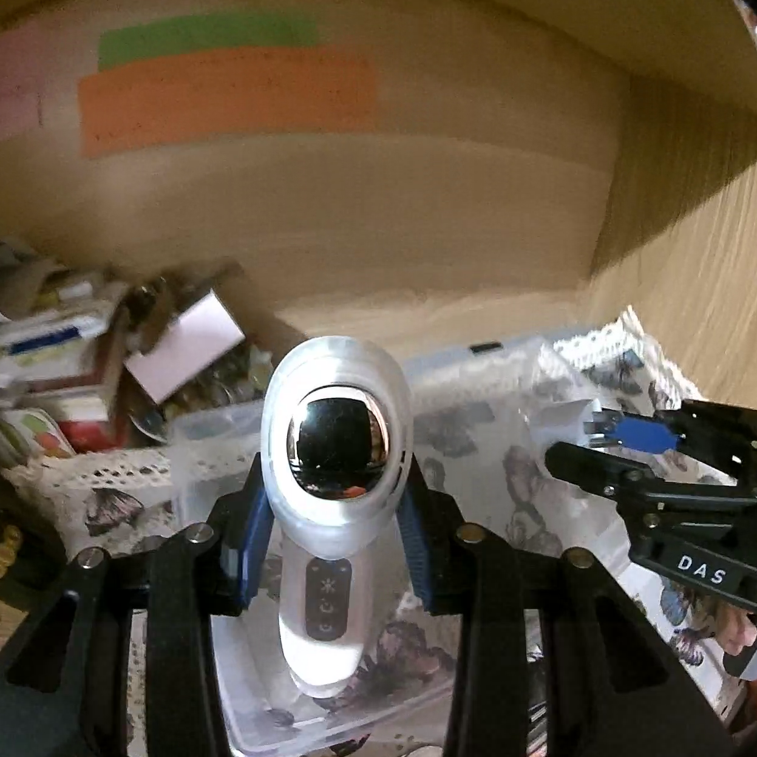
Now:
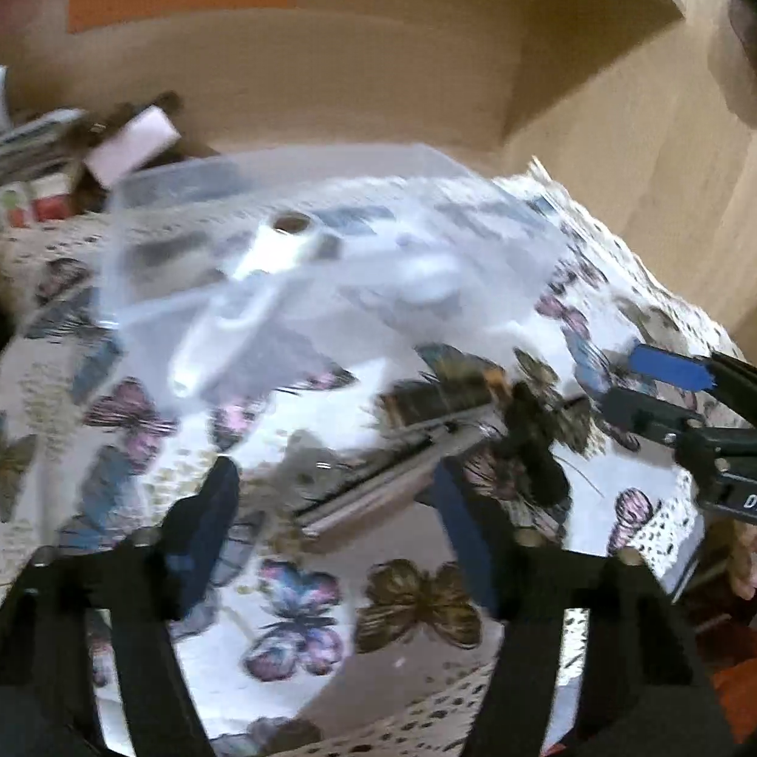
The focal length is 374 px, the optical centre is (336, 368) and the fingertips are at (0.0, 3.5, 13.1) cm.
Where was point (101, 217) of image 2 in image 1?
[156, 450]
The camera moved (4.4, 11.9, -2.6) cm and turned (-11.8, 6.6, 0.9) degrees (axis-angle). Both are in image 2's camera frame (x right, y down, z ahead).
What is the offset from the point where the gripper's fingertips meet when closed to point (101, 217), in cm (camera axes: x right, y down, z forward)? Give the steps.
Same point in image 1: (156, 450)
Lens distortion: too large to triangulate
Estimated depth ≈ 22.2 cm
Right of the camera ≈ -17.6 cm
Down from the camera ≈ -11.3 cm
From the fingertips = (right, down, depth) − fingertips = (-17.6, -11.3, 22.2) − (0.0, 3.5, 13.1) = (-17.6, -14.8, 9.1) cm
Would the fingertips close on that exact spot? no
